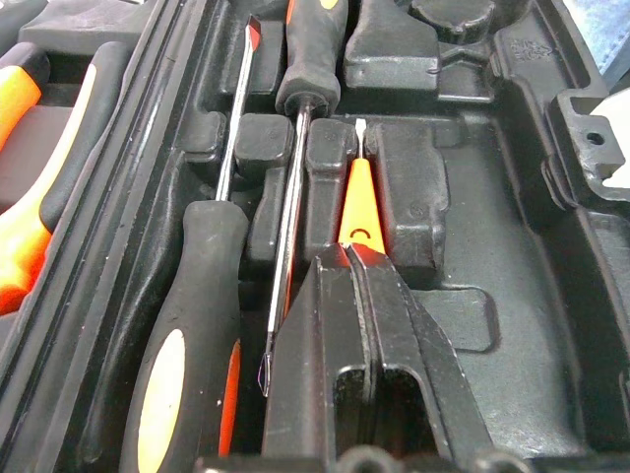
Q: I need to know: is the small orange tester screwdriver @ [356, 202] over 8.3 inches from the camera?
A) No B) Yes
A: A
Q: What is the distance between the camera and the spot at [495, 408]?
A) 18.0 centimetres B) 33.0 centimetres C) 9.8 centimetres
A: C
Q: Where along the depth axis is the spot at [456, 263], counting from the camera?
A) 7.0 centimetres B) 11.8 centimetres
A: B
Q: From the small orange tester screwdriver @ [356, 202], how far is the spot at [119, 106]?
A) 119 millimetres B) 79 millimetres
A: B
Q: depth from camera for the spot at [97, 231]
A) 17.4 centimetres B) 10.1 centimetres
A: B
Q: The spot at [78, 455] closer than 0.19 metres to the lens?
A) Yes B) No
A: A
